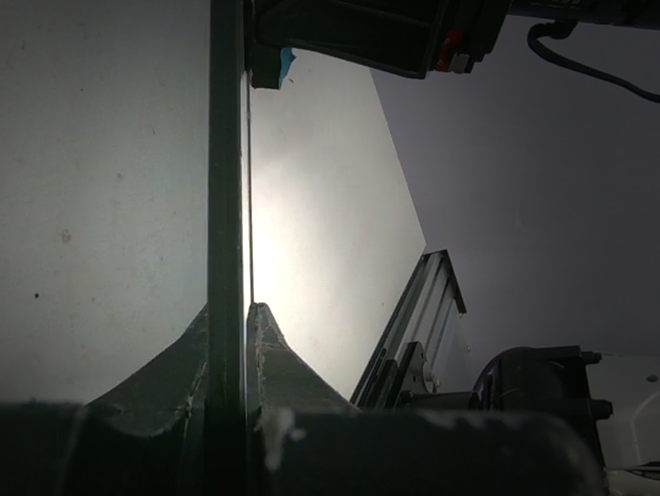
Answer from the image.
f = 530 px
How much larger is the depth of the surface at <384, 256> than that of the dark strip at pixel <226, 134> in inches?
16.6 in.
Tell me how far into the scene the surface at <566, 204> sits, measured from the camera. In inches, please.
25.2 in.
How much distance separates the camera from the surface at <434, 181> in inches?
26.6 in.
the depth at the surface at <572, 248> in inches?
25.8 in.
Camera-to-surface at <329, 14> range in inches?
9.3 in.
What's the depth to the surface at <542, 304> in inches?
27.4 in.
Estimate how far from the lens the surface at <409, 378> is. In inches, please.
19.2 in.
